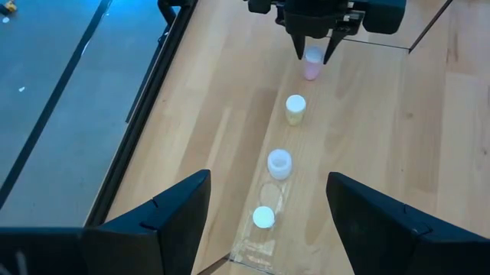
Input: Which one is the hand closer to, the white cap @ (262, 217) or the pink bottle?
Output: white cap
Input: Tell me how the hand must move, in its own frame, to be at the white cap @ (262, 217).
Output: right by 0.9 cm, down by 14.0 cm and forward by 15.9 cm
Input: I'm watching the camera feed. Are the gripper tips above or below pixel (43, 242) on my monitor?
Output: above
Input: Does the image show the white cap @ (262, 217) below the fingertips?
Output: yes
